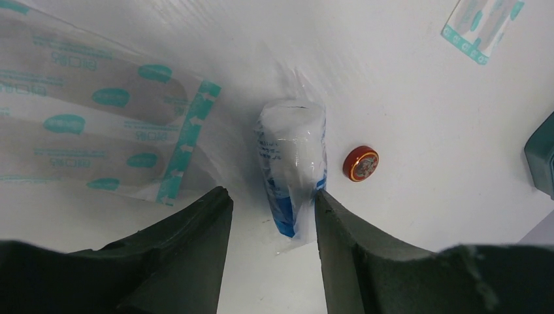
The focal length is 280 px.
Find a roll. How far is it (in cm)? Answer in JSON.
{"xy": [291, 164], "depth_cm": 13.7}
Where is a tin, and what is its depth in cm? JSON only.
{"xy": [360, 163], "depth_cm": 19.1}
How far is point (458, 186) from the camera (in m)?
0.306
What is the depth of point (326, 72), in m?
0.149
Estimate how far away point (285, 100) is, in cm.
14.5
